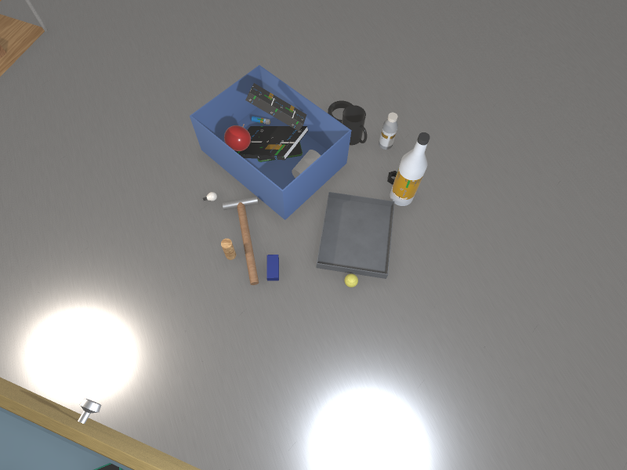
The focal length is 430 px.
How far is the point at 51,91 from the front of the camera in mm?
1586

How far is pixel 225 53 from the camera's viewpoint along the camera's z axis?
168.7cm

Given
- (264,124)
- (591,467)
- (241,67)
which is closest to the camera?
(591,467)

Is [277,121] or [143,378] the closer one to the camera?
[143,378]

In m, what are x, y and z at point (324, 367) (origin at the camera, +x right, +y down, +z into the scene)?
(0.031, 0.360, 1.169)

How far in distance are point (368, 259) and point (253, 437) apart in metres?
0.583

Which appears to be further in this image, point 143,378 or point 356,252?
point 356,252

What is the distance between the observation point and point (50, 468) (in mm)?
624

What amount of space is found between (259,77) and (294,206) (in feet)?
1.559

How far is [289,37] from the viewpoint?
173.3cm

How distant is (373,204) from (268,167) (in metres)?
0.373

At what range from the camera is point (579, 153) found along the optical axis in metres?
1.504

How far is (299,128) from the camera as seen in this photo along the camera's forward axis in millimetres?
1372

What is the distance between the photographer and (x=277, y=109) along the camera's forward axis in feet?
4.360

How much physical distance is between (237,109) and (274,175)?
271 millimetres

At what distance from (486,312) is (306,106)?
83.7 centimetres

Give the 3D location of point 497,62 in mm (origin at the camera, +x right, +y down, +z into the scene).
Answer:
(721, -678, 1693)

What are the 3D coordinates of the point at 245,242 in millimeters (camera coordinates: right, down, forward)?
(-205, 22, 1303)

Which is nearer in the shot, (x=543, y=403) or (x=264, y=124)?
(x=543, y=403)

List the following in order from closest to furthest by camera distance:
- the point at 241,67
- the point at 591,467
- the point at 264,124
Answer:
1. the point at 591,467
2. the point at 264,124
3. the point at 241,67

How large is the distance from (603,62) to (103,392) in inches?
82.64

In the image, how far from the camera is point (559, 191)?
1.432m

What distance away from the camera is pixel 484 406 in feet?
3.714
